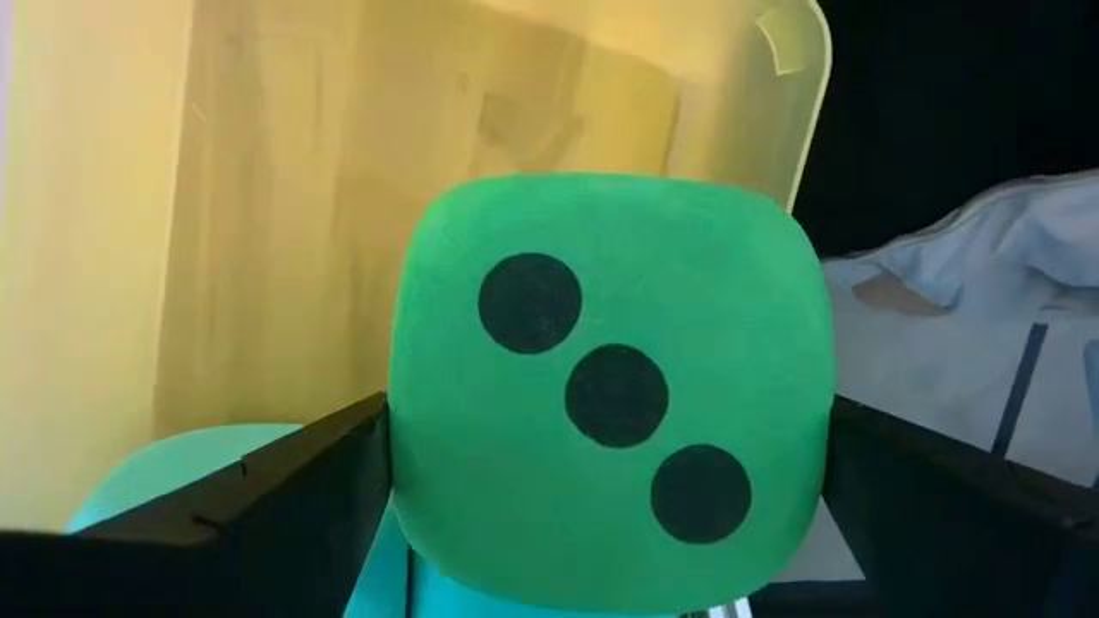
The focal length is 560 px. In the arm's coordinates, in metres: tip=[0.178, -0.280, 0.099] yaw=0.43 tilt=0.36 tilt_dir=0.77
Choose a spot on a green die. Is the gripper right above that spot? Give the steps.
Green die: at (612, 380)
Going straight down, the gripper lands at: (605, 410)
Error right in the picture ~ -0.005 m
Error up in the picture ~ 0.011 m
Picture right, in the arm's axes = (cos(yaw), sin(yaw)) = (cos(0.43), sin(0.43)) = (0.909, 0.417)
Picture up, in the arm's axes = (-sin(yaw), cos(yaw)) = (-0.417, 0.909)
Move = error right * picture right + error up * picture up = -0.005 * (0.909, 0.417) + 0.011 * (-0.417, 0.909) = (-0.009, 0.008) m
Target = tip + move = (0.178, -0.280) + (-0.009, 0.008) = (0.169, -0.272) m
Distance to move = sqrt((-0.009)**2 + 0.008**2) = 0.012 m
Lined up (within 0.02 m)? 0.012 < 0.02, so yes
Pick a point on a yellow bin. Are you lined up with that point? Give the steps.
Yellow bin: at (242, 131)
Going straight down, the gripper lands at: (605, 410)
Error right in the picture ~ -0.076 m
Error up in the picture ~ 0.060 m
Picture right, in the arm's axes = (cos(yaw), sin(yaw)) = (cos(0.43), sin(0.43)) = (0.909, 0.417)
Picture up, in the arm's axes = (-sin(yaw), cos(yaw)) = (-0.417, 0.909)
Move = error right * picture right + error up * picture up = -0.076 * (0.909, 0.417) + 0.060 * (-0.417, 0.909) = (-0.094, 0.023) m
Target = tip + move = (0.178, -0.280) + (-0.094, 0.023) = (0.084, -0.257) m
Distance to move = sqrt((-0.094)**2 + 0.023**2) = 0.097 m
Lined up (within 0.02 m)? 0.097 >= 0.02, so no
